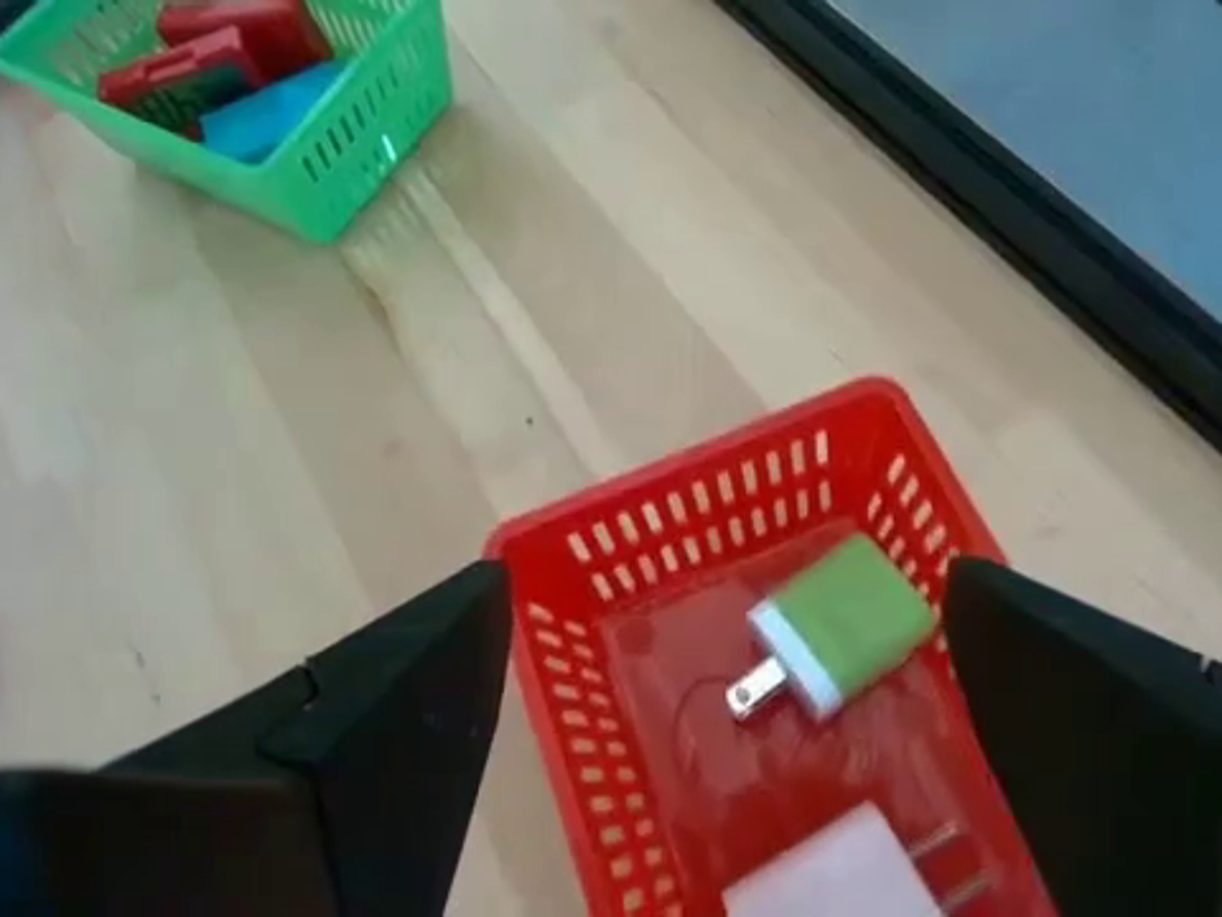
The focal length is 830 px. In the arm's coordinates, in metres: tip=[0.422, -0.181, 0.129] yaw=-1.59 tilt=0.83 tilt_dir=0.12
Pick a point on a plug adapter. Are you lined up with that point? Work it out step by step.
Plug adapter: at (836, 627)
Spot straight below the gripper: (773, 737)
Gap right in the image ≈ 0.019 m
Gap up in the image ≈ 0.022 m
Image right, in the arm's axes = (cos(yaw), sin(yaw)) = (cos(-1.59), sin(-1.59)) = (-0.019, -1.000)
Image up, in the arm's axes = (-sin(yaw), cos(yaw)) = (1.000, -0.019)
Move = gap right × image right + gap up × image up = 0.019 × (-0.019, -1.000) + 0.022 × (1.000, -0.019) = (0.022, -0.019) m
Target = tip + move = (0.422, -0.181) + (0.022, -0.019) = (0.444, -0.200) m
Length of the move = √(0.022² + (-0.019)²) = 0.029 m
Lined up (within 0.02 m)? 0.029 ≥ 0.02, so no
